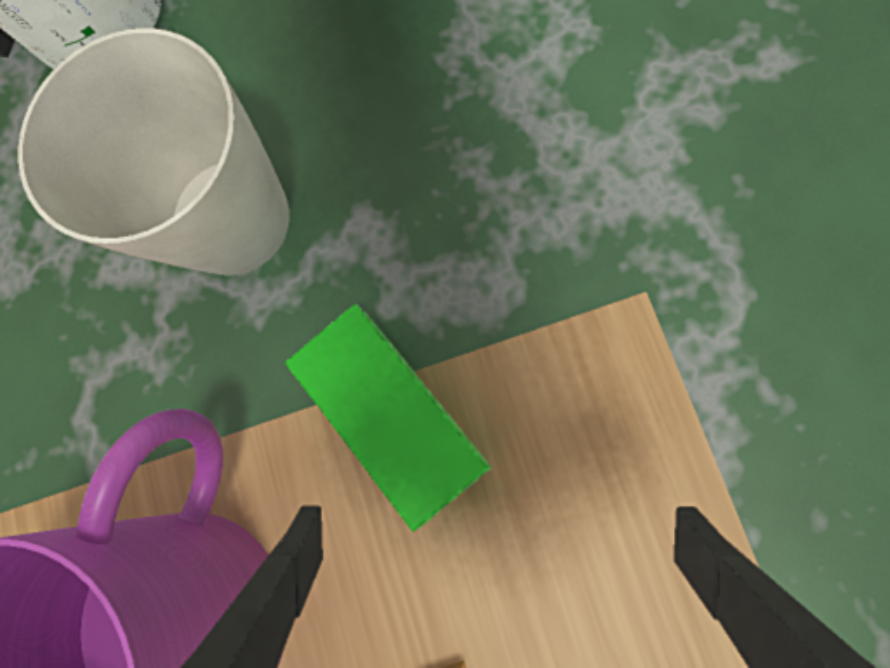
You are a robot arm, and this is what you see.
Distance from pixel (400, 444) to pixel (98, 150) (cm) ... 16.6 cm
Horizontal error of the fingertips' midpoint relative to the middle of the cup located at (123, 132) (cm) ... 17.7 cm
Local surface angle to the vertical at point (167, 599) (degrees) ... 0 degrees
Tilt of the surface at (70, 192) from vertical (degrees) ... 7 degrees
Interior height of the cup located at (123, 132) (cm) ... 7.6 cm
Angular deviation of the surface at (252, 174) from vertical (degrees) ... 8 degrees
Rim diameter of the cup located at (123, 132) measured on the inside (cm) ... 7.5 cm
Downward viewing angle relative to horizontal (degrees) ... 76 degrees
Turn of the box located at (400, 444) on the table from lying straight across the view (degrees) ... 51 degrees
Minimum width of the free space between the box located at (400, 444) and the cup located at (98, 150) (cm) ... 4.6 cm
